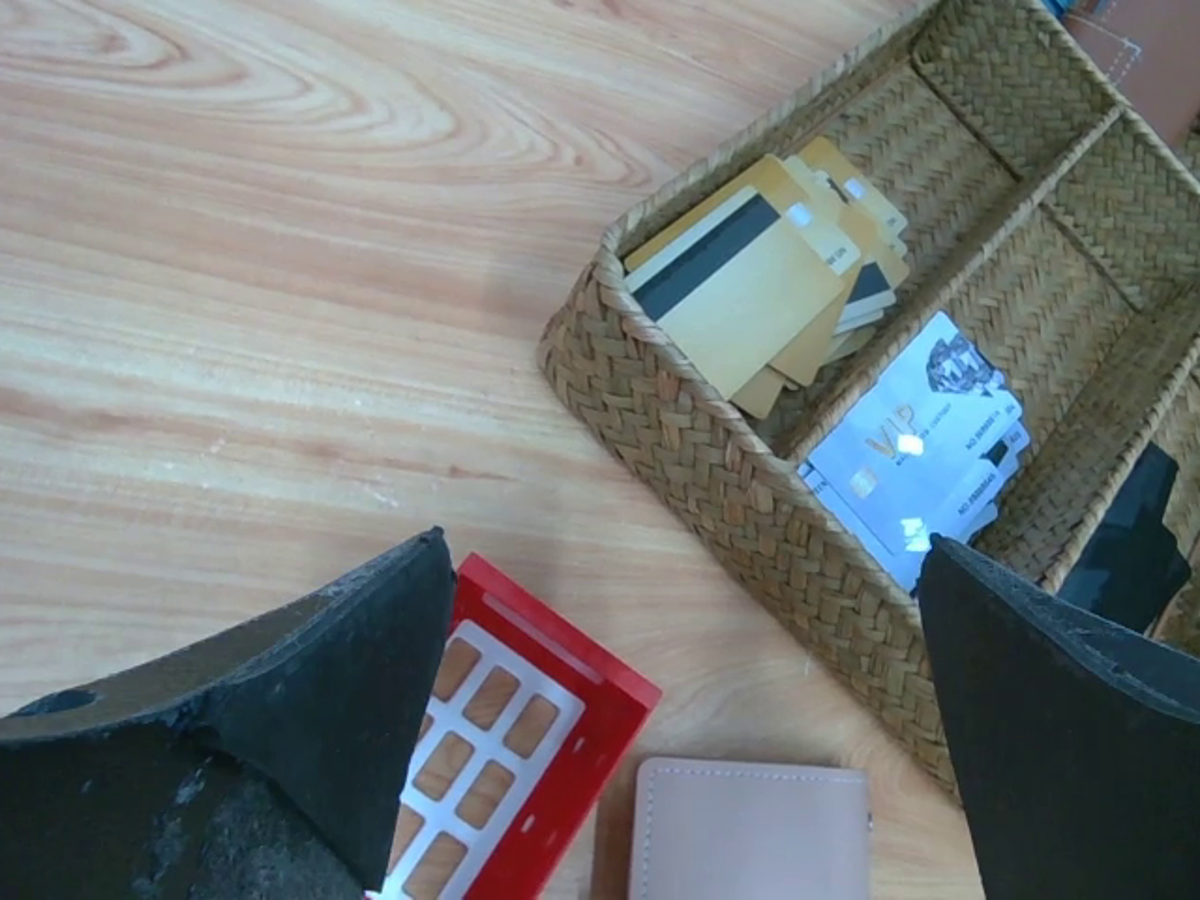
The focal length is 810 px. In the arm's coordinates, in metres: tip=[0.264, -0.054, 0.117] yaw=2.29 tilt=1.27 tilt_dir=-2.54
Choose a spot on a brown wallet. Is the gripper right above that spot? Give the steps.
Brown wallet: at (752, 829)
Going straight down, the gripper lands at: (585, 618)
Offset right in the image ≈ 0.055 m
Offset up in the image ≈ -0.054 m
Image right, in the arm's axes = (cos(yaw), sin(yaw)) = (cos(2.29), sin(2.29)) = (-0.659, 0.752)
Image up, in the arm's axes = (-sin(yaw), cos(yaw)) = (-0.752, -0.659)
Move = offset right * image right + offset up * image up = 0.055 * (-0.659, 0.752) + (-0.054) * (-0.752, -0.659) = (0.004, 0.077) m
New position = tip + move = (0.264, -0.054) + (0.004, 0.077) = (0.268, 0.023) m
Length of the move = sqrt(0.004^2 + 0.077^2) = 0.077 m
Lined up (within 0.02 m)? 0.077 >= 0.02, so no
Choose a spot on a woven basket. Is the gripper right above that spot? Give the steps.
Woven basket: at (1178, 300)
Going straight down, the gripper lands at: (585, 618)
Offset right in the image ≈ 0.260 m
Offset up in the image ≈ 0.157 m
Image right, in the arm's axes = (cos(yaw), sin(yaw)) = (cos(2.29), sin(2.29)) = (-0.659, 0.752)
Image up, in the arm's axes = (-sin(yaw), cos(yaw)) = (-0.752, -0.659)
Move = offset right * image right + offset up * image up = 0.260 * (-0.659, 0.752) + 0.157 * (-0.752, -0.659) = (-0.289, 0.092) m
New position = tip + move = (0.264, -0.054) + (-0.289, 0.092) = (-0.025, 0.038) m
Length of the move = sqrt((-0.289)^2 + 0.092^2) = 0.303 m
Lined up (within 0.02 m)? 0.303 >= 0.02, so no
